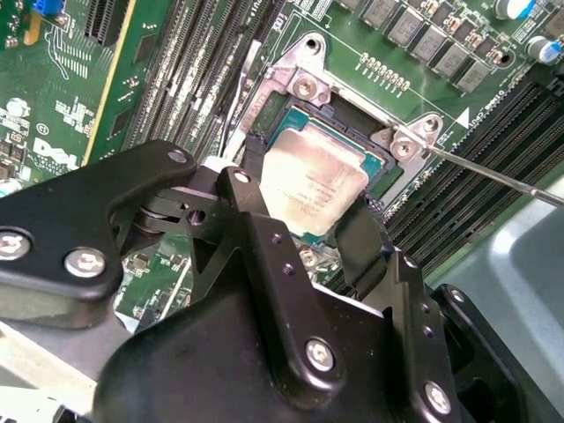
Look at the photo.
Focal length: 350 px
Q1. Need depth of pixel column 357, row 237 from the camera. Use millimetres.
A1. approximately 138 millimetres

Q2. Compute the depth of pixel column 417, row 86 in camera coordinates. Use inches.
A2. approximately 5.1 inches

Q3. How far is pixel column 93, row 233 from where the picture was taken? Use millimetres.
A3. approximately 66 millimetres

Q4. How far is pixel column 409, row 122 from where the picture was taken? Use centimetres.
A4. approximately 13.8 centimetres

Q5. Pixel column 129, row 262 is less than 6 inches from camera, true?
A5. no

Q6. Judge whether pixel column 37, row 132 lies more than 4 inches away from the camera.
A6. yes

